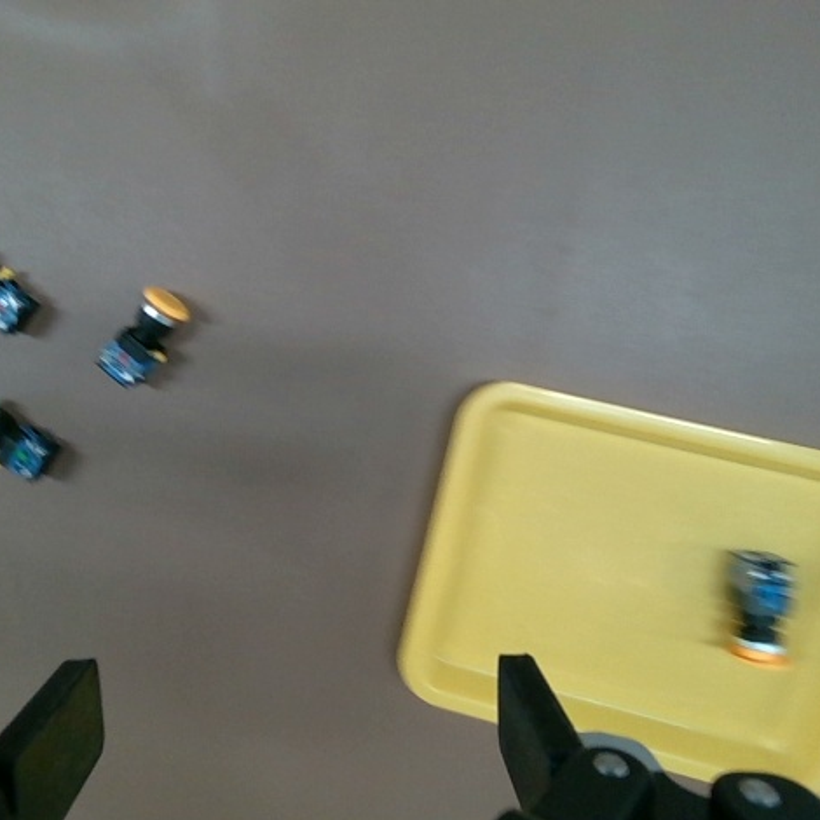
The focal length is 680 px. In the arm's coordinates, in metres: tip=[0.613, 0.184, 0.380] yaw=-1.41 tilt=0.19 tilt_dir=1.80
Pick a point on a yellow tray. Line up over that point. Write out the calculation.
Yellow tray: at (590, 519)
Where the gripper would land: (415, 436)
Error right in the image ≈ 0.135 m
Error up in the image ≈ -0.062 m
Image right, in the arm's axes = (cos(yaw), sin(yaw)) = (cos(-1.41), sin(-1.41)) = (0.160, -0.987)
Image up, in the arm's axes = (-sin(yaw), cos(yaw)) = (0.987, 0.160)
Move = error right · image right + error up · image up = 0.135 · (0.160, -0.987) + (-0.062) · (0.987, 0.160) = (-0.040, -0.143) m
New position = tip + move = (0.613, 0.184) + (-0.040, -0.143) = (0.573, 0.041) m
Distance to move = √((-0.040)² + (-0.143)²) = 0.148 m
Lined up before moving (within 0.02 m)? 0.148 ≥ 0.02, so no
